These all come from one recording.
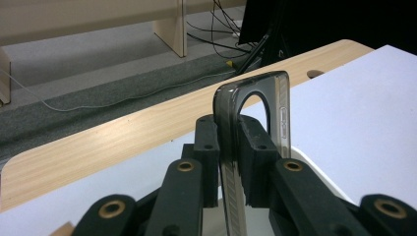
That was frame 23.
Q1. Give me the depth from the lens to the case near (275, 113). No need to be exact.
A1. 13 cm

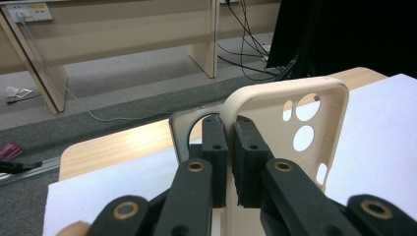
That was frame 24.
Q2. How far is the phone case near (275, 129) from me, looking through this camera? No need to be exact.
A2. 16 cm

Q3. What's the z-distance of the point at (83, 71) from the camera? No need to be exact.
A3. 202 cm

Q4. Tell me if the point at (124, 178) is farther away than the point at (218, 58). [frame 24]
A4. No

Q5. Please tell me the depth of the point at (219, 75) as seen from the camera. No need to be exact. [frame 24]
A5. 192 cm

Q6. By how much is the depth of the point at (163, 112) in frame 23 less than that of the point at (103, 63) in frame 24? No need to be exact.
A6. 179 cm

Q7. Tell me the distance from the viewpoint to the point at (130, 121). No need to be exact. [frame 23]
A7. 34 cm

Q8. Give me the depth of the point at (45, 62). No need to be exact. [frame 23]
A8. 165 cm

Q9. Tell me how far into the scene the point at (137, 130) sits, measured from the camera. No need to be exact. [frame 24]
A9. 42 cm

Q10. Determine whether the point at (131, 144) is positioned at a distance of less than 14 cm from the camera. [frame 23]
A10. No

